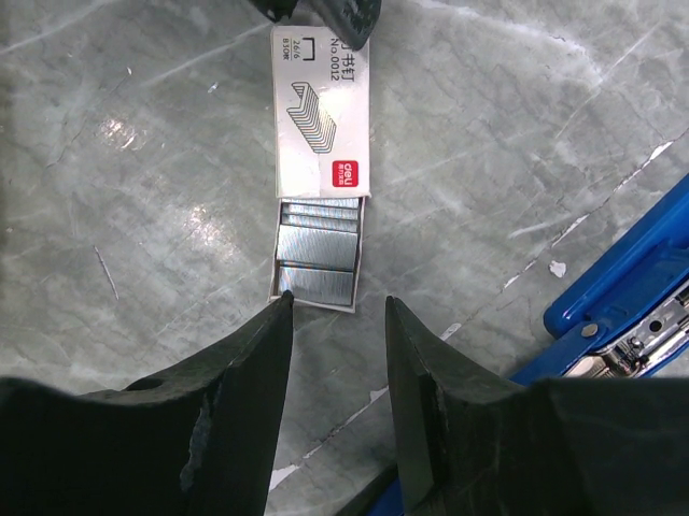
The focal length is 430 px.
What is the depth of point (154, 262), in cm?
15.6
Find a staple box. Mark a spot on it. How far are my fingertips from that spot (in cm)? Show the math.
Where the fingertips would meet: at (337, 308), depth ≈ 14.9 cm
Staple box: at (321, 118), depth ≈ 14.1 cm
Ahead = object depth − fingertip depth = 14.1 − 14.9 = -0.8 cm
Right of the fingertips ≈ -0.5 cm
Down from the fingertips ≈ -6.4 cm
Distance = √(ahead² + right² + down²) = √((-0.8)² + (-0.5)² + (-6.4)²) = 6.5 cm
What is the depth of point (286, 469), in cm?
16.8
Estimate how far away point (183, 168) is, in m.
0.152
